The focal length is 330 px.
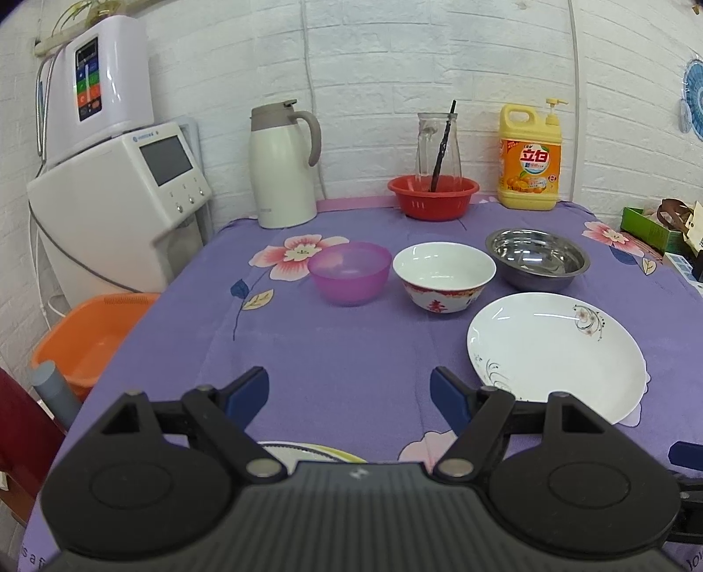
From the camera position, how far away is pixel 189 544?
0.035 m

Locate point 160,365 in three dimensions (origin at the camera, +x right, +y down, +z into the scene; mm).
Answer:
(-222, 81, 304)

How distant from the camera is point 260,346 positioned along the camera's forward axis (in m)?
0.326

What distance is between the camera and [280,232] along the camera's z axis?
59.7cm

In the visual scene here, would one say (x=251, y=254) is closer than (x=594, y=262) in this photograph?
No

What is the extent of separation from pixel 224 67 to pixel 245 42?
0.253ft

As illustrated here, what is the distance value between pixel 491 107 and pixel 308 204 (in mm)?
477

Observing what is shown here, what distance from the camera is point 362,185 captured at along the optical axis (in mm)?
732

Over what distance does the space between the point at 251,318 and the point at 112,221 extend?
0.438 m

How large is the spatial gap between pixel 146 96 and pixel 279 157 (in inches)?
14.20

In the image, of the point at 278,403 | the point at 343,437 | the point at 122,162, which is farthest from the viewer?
the point at 122,162

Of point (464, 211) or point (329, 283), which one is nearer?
point (329, 283)

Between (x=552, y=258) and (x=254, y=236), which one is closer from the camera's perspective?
(x=552, y=258)

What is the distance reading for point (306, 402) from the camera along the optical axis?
261 millimetres

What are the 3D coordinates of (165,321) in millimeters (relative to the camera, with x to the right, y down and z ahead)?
(-261, 40, 377)

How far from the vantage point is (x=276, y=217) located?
2.061ft

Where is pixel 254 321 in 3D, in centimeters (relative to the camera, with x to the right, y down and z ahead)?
(-12.5, 3.5, 36.5)

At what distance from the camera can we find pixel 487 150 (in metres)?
0.681

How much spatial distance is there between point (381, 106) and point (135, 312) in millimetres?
708

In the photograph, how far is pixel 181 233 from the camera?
2.203ft

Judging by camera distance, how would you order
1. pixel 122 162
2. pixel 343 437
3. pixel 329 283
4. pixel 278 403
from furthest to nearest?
pixel 122 162 > pixel 329 283 > pixel 278 403 > pixel 343 437

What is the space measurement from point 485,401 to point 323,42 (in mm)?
746

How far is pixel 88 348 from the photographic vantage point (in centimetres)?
56.4
